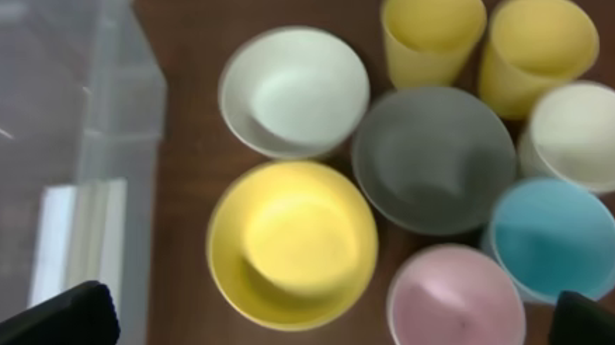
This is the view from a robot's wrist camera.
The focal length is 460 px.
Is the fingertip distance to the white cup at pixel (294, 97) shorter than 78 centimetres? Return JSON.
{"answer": true}
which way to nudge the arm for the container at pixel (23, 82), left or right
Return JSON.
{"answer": "left"}
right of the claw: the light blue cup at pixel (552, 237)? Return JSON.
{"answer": true}
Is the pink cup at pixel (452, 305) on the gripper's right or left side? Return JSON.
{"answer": "right"}
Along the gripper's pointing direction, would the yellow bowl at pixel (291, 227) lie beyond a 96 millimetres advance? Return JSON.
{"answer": true}
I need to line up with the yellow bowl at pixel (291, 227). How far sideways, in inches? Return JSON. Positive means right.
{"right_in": -1.2}
